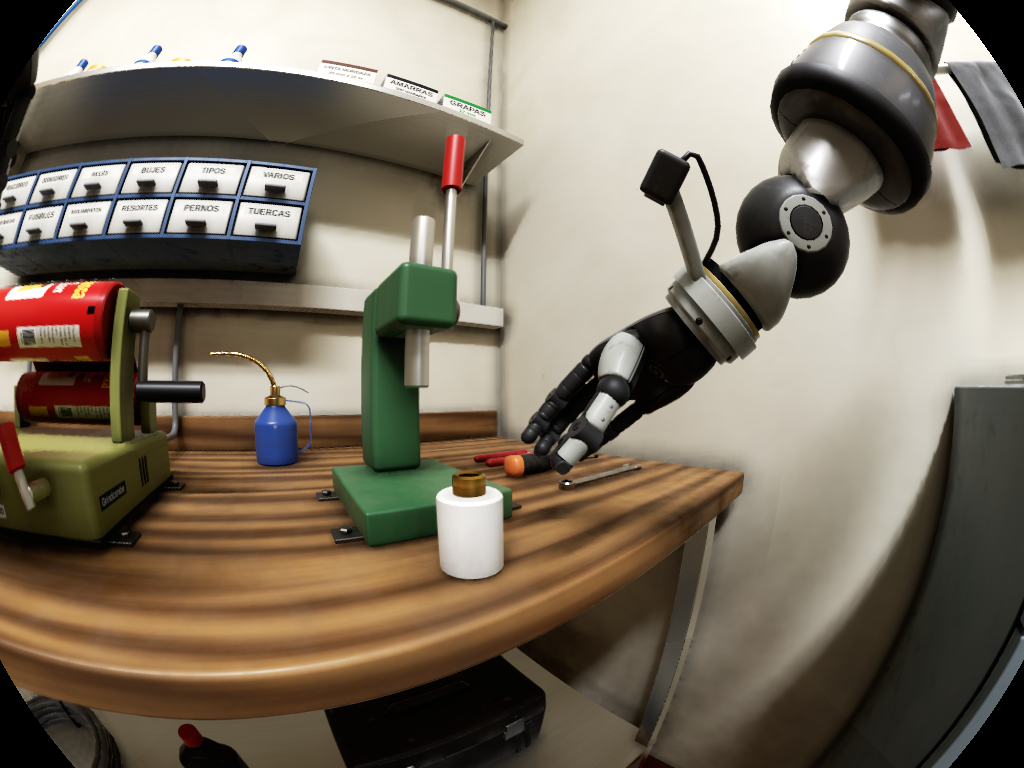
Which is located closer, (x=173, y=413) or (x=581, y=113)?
(x=173, y=413)

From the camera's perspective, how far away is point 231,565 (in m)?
0.165

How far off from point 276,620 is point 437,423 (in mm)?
706

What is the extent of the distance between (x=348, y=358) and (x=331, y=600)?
0.639m

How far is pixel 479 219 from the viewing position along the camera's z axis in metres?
0.925

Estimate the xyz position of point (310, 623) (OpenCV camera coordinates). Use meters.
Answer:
(-0.105, 0.125, 0.131)

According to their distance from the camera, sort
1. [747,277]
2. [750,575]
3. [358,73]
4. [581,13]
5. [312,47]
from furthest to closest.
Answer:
[581,13] > [312,47] > [358,73] > [750,575] > [747,277]

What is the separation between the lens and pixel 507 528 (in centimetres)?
29.2

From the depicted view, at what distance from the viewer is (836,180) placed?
100 millimetres

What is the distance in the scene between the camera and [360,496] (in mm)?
275

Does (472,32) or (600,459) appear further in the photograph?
(472,32)

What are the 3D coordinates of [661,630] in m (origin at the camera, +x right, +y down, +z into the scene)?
(0.293, 0.483, 0.525)

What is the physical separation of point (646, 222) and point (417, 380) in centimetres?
53.2

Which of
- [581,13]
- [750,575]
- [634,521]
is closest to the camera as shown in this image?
[634,521]

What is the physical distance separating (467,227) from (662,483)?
810 mm

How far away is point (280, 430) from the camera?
47.0cm

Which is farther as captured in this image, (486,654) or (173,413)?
(173,413)

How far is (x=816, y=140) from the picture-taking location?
102mm

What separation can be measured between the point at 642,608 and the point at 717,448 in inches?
14.25

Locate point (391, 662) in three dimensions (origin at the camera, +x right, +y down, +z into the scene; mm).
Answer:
(-57, 133, 123)

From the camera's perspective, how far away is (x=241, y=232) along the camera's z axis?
16.73 inches

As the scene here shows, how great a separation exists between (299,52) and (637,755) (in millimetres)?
1925

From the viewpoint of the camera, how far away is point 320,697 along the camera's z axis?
0.324 feet
